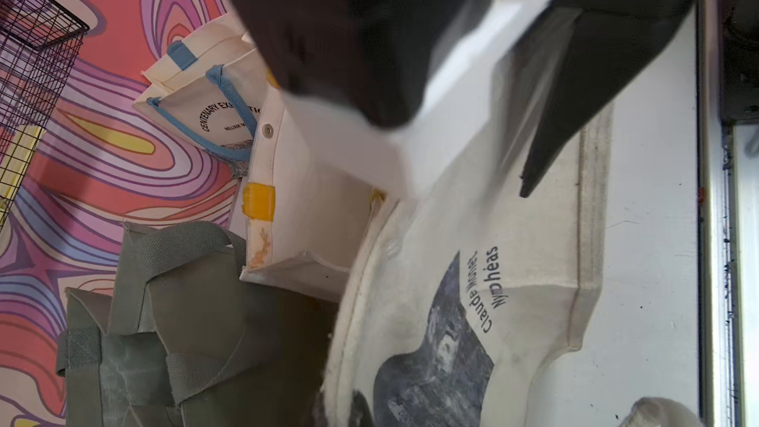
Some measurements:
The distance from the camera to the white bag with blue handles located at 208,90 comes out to 50.6 centimetres.
